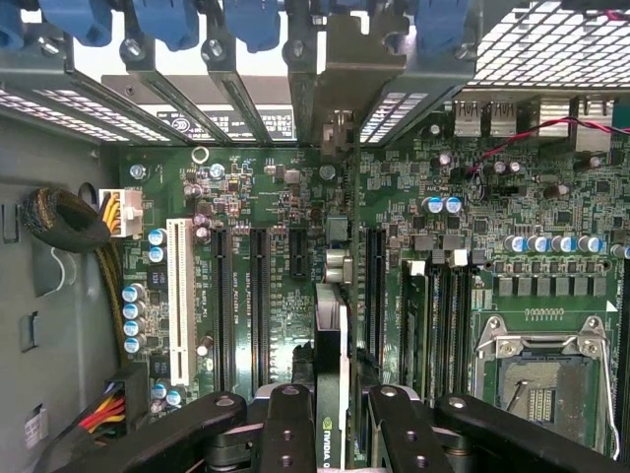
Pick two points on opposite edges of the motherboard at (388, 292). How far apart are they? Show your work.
Actual size ≈ 26.8 cm
Endpoints: (131, 288), (621, 296)
Apparent size = √((621 − 131)² + (296 − 288)²) = 490 px
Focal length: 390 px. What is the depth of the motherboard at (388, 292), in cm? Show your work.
Distance = focal length × actual size ÷ apparent size = 390 × 26.8 ÷ 490 = 21.3 cm
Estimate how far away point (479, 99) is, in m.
0.181
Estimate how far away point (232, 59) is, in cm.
9.6
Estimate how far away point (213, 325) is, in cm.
21.0
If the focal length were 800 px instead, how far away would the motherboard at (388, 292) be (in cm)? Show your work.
Distance = focal length × actual size ÷ apparent size = 800 × 26.8 ÷ 490 = 43.8 cm
